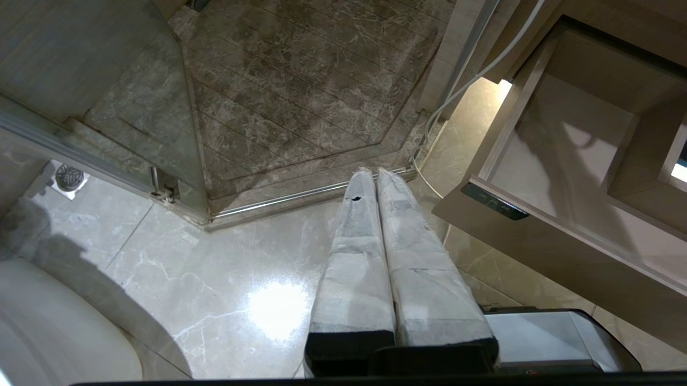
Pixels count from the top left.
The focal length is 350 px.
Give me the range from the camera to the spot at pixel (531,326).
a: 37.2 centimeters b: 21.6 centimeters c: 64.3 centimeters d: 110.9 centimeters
c
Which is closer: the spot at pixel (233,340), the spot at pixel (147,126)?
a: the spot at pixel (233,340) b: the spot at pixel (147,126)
a
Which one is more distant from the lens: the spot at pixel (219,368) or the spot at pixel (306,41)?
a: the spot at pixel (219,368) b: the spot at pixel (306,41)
b
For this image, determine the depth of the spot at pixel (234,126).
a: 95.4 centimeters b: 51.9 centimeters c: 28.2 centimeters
a
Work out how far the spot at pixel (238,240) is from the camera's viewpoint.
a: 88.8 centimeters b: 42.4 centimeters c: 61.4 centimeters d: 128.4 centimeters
a
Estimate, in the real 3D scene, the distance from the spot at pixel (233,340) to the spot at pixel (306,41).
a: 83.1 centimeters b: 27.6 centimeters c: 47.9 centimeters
a
